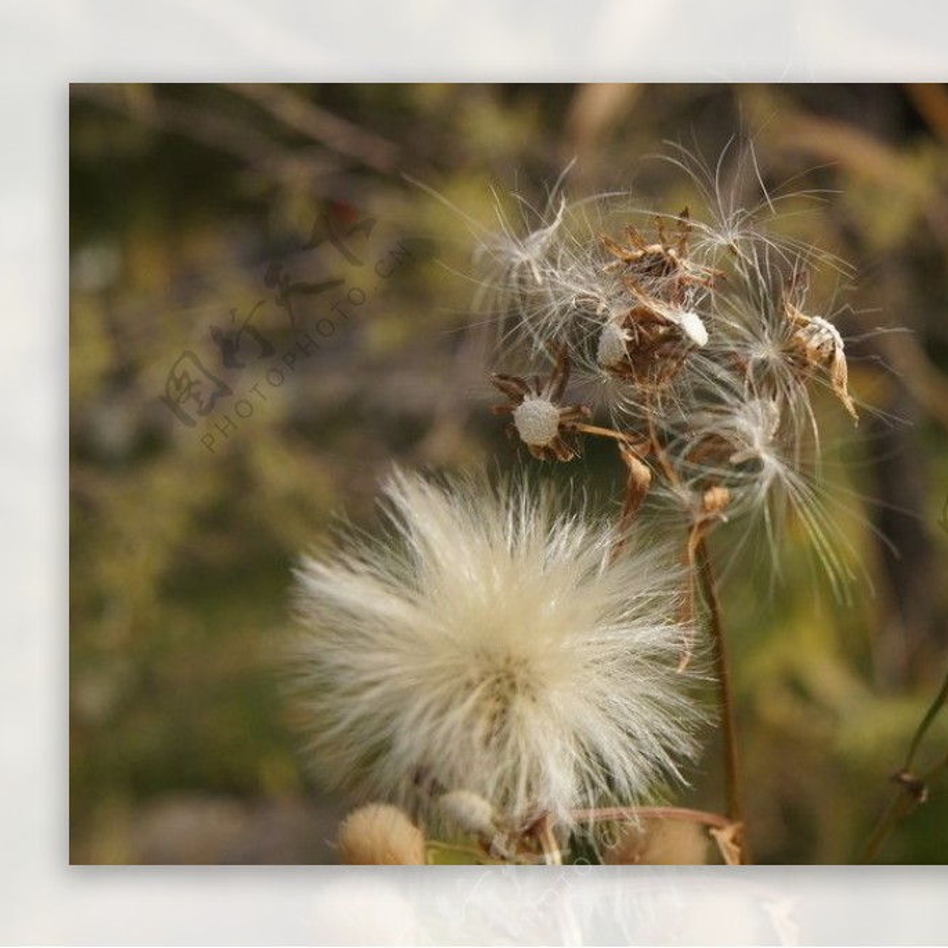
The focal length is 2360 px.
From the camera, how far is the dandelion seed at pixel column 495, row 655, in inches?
6.3

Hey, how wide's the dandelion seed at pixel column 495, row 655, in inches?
1.1

